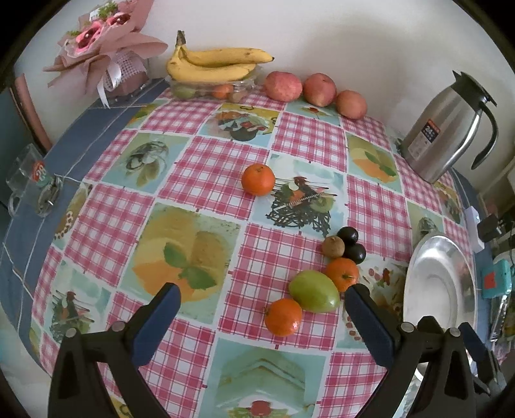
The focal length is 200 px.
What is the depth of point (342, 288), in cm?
18.0
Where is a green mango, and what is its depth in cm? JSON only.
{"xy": [314, 296], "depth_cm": 16.5}
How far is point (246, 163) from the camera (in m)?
0.262
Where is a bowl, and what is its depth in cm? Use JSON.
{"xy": [415, 273], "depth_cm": 21.5}
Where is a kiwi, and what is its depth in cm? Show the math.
Position in the image: (334, 247)
Endpoints: (321, 251), (344, 243)
Apparent span = sqrt((344 - 321)^2 + (251 - 243)^2) = 24 px
Actual span: about 2.6 cm
Depth = focal length * actual span / apparent span = 200 * 2.6 / 24 = 21.7 cm
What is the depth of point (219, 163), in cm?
25.7
